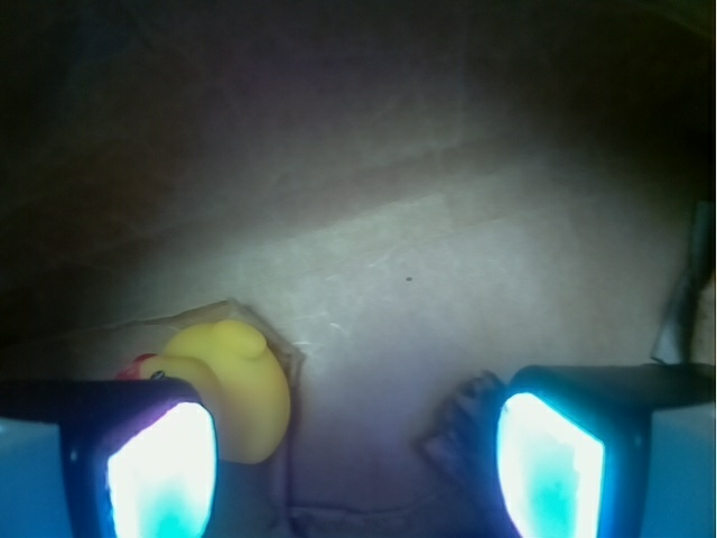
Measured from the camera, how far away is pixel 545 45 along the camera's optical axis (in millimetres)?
79

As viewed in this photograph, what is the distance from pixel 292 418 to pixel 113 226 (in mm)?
67

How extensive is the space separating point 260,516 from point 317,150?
0.302 ft

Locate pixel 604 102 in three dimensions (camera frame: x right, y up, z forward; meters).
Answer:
(0.068, 0.044, 0.090)

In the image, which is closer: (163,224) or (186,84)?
(186,84)

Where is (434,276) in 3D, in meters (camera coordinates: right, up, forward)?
(0.024, 0.000, 0.096)

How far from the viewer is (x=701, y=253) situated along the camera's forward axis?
0.089 m

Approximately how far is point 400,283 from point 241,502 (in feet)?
0.224

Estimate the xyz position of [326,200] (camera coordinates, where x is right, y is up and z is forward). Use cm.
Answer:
(-0.4, 2.0, 9.8)

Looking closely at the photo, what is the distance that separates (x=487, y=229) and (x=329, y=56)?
0.057 metres

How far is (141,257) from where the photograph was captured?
0.099m

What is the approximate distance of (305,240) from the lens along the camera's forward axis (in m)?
0.100

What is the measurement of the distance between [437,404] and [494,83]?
79mm

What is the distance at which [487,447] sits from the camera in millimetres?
84

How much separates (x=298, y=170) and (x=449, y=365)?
0.205ft

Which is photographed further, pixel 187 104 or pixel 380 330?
pixel 380 330

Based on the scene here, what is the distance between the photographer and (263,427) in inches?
3.30

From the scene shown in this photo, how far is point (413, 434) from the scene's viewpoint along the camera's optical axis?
0.090 m

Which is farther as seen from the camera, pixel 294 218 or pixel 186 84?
pixel 294 218

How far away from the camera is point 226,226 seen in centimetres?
9.9

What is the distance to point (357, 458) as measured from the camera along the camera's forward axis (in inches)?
3.55
